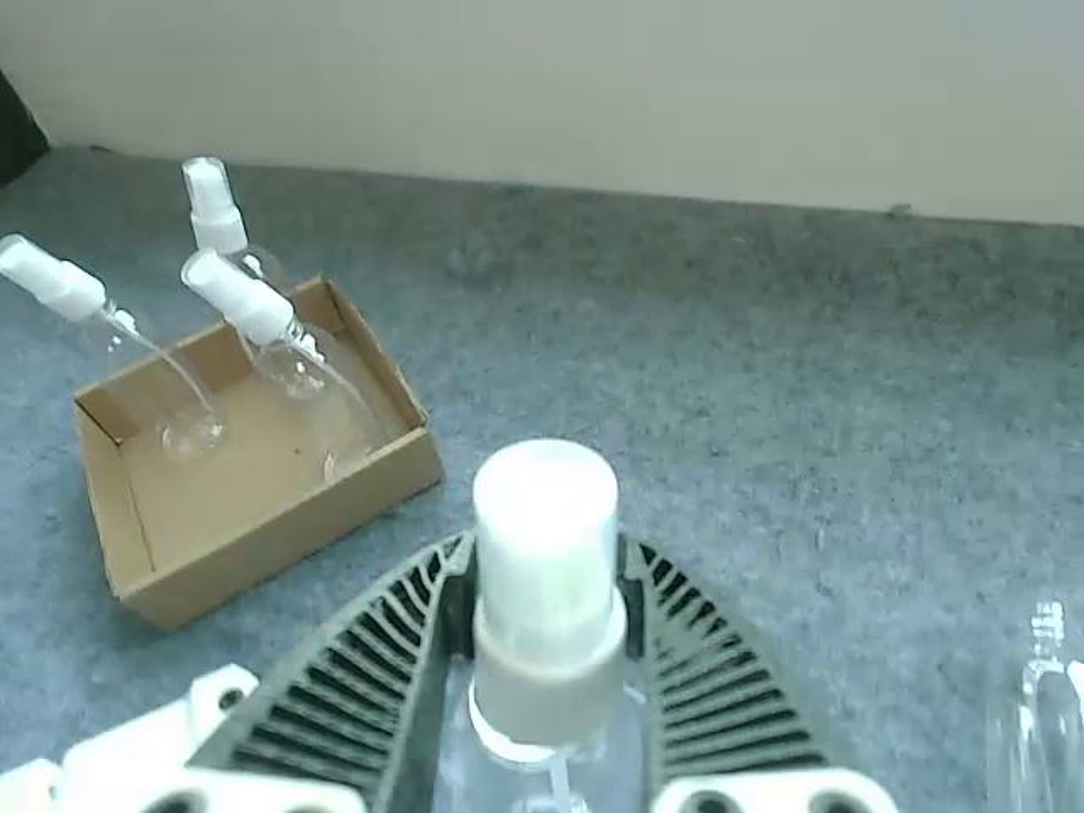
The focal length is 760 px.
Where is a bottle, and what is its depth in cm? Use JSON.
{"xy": [171, 405], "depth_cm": 43.4}
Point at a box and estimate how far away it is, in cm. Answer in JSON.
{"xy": [193, 532], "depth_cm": 39.7}
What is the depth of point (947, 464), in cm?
36.3
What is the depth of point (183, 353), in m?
0.430
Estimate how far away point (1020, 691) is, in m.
0.296
